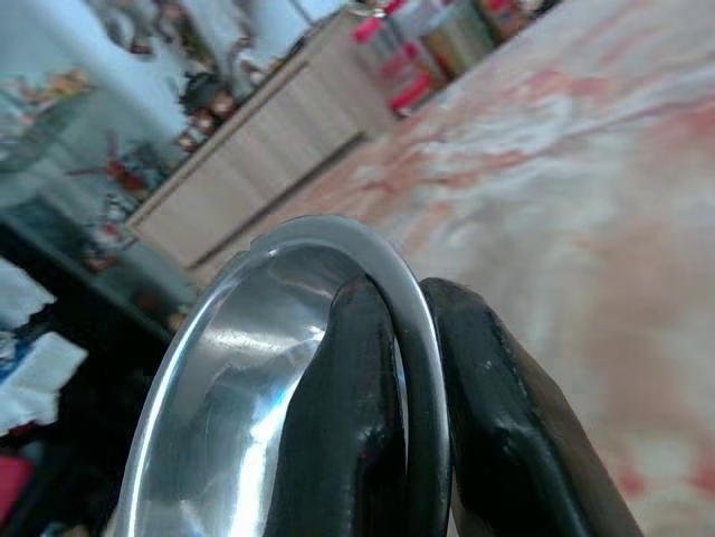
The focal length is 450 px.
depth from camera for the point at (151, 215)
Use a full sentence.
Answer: The point at (151, 215) is at a depth of 99.6 centimetres.
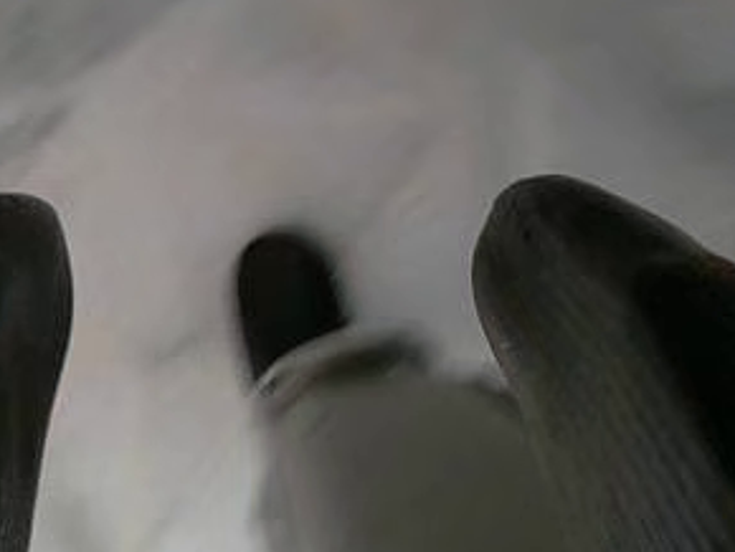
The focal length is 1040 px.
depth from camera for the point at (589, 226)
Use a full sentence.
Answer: The point at (589, 226) is at a depth of 8.9 centimetres.
